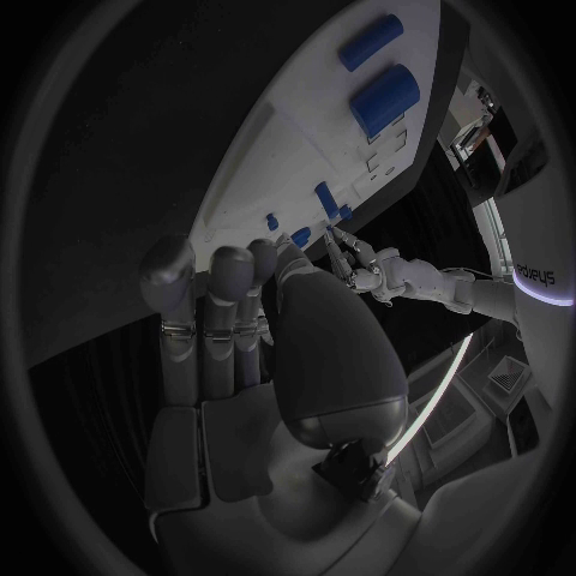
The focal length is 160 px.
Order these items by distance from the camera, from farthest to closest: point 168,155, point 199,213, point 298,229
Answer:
point 298,229 → point 199,213 → point 168,155

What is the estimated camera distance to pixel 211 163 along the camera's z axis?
104 millimetres

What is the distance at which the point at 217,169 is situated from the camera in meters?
0.110

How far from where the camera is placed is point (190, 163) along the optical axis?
0.093 meters

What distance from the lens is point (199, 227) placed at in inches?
5.82

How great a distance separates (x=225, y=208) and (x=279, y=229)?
5.20 inches

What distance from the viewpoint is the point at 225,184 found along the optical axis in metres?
0.110

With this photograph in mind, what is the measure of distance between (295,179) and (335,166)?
75 millimetres

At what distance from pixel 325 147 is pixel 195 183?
130 millimetres

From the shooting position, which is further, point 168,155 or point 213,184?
point 213,184

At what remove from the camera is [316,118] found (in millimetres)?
105

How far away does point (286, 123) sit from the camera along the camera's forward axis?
86 mm

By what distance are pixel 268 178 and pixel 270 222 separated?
55 mm

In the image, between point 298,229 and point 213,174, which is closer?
point 213,174

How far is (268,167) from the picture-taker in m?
0.115

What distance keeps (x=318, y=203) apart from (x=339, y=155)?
0.082 metres

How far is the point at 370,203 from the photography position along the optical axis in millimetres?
420

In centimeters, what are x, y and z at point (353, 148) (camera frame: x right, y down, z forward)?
(8.7, -13.8, 16.1)

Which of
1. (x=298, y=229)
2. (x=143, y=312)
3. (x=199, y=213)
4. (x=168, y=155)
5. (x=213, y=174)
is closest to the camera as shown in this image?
(x=168, y=155)

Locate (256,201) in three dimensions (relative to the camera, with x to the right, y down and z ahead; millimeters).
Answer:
(-26, -66, 145)

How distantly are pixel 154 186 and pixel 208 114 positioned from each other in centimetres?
5.7

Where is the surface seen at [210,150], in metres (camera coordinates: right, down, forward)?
(-0.052, -0.079, 0.094)
